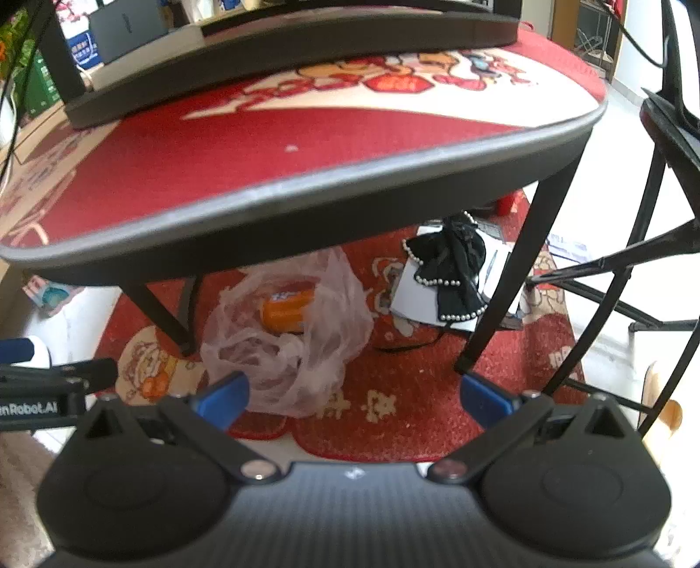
Compute the depth of the table at (306, 192) in camera coordinates. Report lengths in m. Number only. (Use "unknown" if it's out of view.) Answer: 0.07
Find a black beaded bow. Give the pixel, then the depth in m. (Use "unknown" if it's out of view.) Answer: (457, 267), 0.54m
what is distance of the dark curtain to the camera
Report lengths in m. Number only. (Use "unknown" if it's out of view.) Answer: unknown
Do you have the black stand in sight? Answer: yes
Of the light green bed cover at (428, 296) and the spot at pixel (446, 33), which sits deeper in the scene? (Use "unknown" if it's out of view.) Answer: unknown
